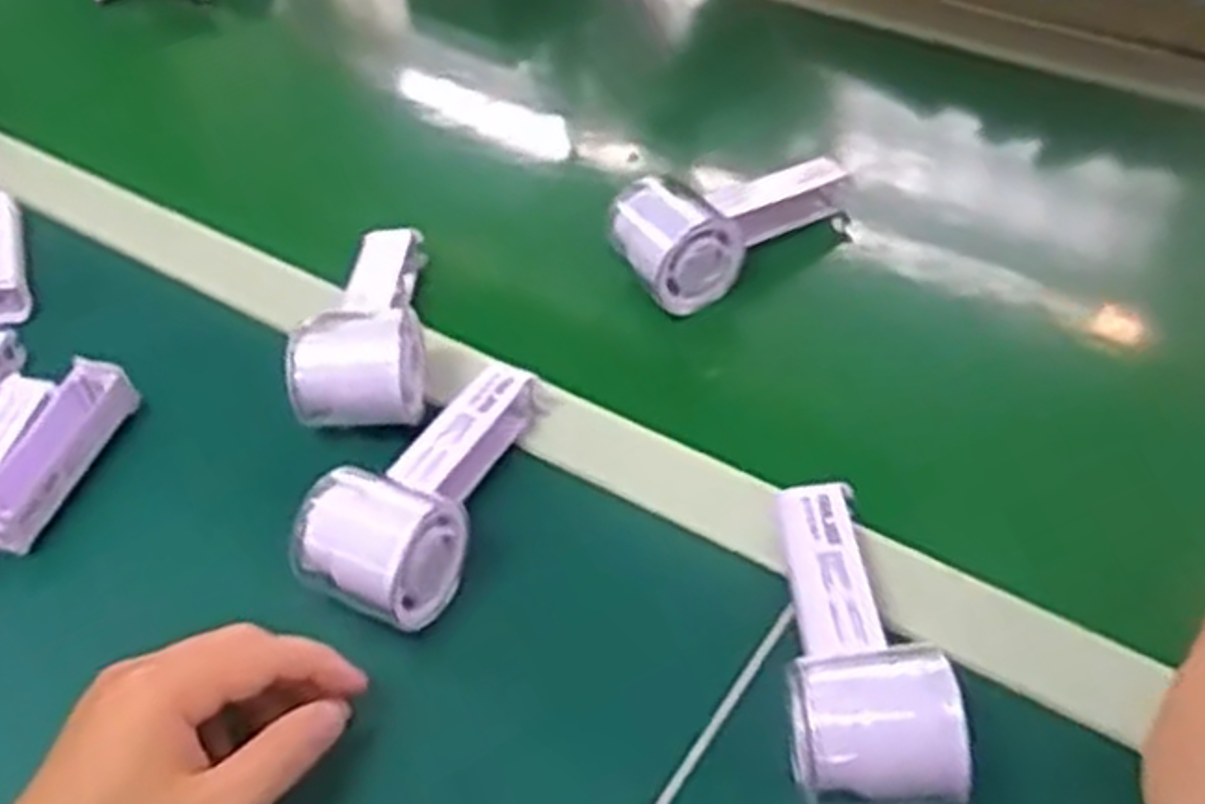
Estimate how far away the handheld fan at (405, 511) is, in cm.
60.6
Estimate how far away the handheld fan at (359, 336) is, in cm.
69.7
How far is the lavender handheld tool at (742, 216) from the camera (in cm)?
72.2
